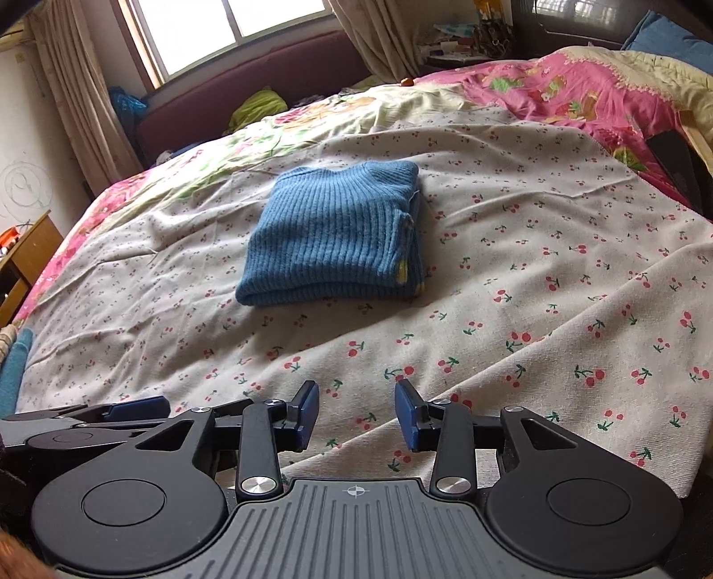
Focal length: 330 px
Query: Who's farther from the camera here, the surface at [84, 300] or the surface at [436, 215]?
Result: The surface at [84, 300] is more distant.
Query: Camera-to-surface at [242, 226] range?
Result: Depth: 456 millimeters.
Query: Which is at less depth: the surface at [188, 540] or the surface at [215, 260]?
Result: That's the surface at [188, 540].
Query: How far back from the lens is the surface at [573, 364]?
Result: I'd say 157 millimeters.
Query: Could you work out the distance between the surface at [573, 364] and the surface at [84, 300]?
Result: 661 millimeters
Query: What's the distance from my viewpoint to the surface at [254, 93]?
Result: About 1750 millimeters.
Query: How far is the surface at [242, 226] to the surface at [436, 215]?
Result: About 278 millimeters apart.
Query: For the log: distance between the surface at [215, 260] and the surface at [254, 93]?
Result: Just about 1933 millimeters.
